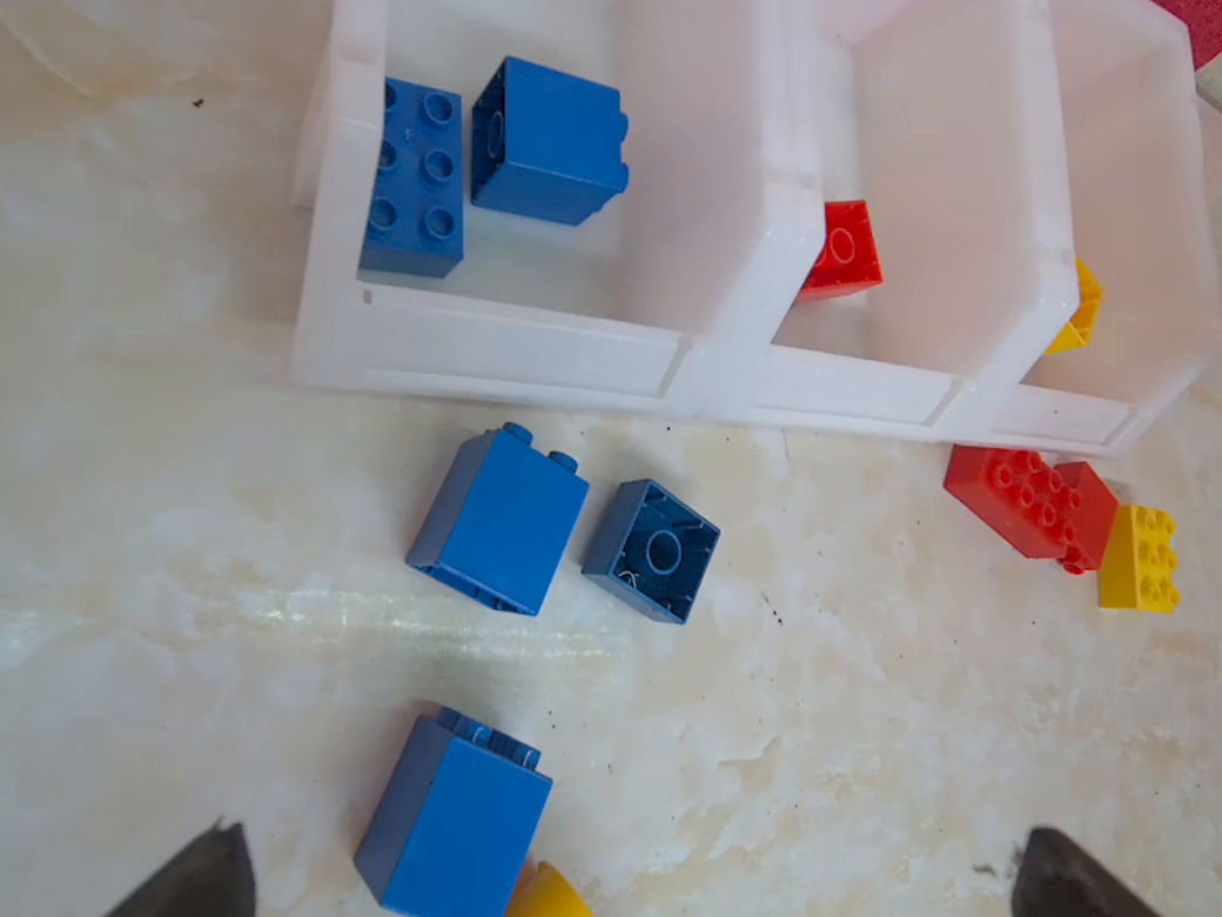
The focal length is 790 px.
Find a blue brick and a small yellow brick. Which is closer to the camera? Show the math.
Blue brick: pixel (510, 501), depth ≈ 21.2 cm
Small yellow brick: pixel (1136, 560), depth ≈ 37.6 cm
Comparison: 21.2 < 37.6
Answer: blue brick
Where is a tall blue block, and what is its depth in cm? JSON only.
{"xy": [416, 216], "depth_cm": 22.0}
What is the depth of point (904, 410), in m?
0.287
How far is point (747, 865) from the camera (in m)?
0.270
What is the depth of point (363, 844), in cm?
20.9
